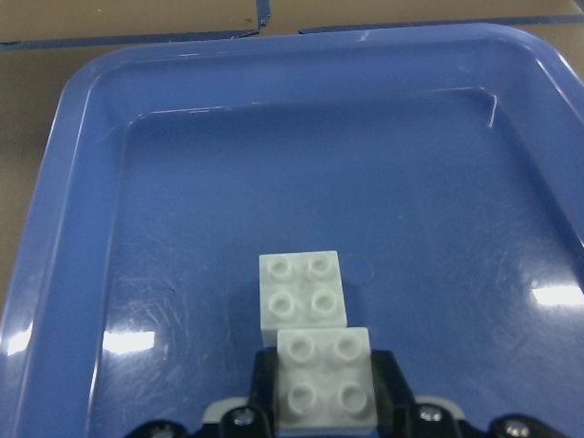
Operator: Distance of the loose block at pixel (301, 290) relative to the held block at pixel (326, 382), in centimetres? Answer in a sentence.
Robot: The held block at pixel (326, 382) and the loose block at pixel (301, 290) sit about 3.8 cm from each other.
Operator: What's the distance to the held block at pixel (326, 382) from the camera position, in centimetres? Answer in a sentence.
Robot: From the lens, the held block at pixel (326, 382) is about 14.5 cm away.
Operator: I need to know: is the spot at (518, 79) nearer the camera than the spot at (286, 323) is?
Robot: no
Operator: Which is farther away in this picture, the loose block at pixel (301, 290) or the spot at (28, 98)? Answer in a sentence.
Robot: Of the loose block at pixel (301, 290) and the spot at (28, 98), the more distant from the viewpoint is the spot at (28, 98).
